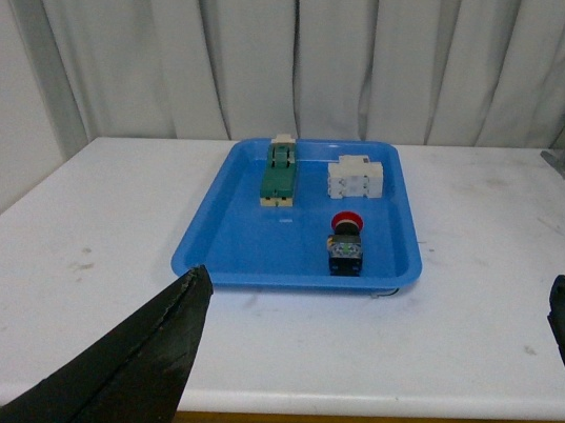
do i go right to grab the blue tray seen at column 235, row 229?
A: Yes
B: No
B: No
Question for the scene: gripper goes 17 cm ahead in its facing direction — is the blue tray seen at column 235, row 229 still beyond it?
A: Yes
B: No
A: Yes
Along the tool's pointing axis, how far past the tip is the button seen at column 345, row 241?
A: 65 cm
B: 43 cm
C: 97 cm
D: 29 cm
D: 29 cm
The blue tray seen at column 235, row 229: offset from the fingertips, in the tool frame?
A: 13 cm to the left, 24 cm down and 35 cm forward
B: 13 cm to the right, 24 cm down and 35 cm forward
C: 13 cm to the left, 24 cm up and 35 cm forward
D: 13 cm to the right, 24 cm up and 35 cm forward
A: 13 cm to the left, 24 cm down and 35 cm forward
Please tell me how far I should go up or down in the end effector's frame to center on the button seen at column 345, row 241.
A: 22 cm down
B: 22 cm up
A: 22 cm down
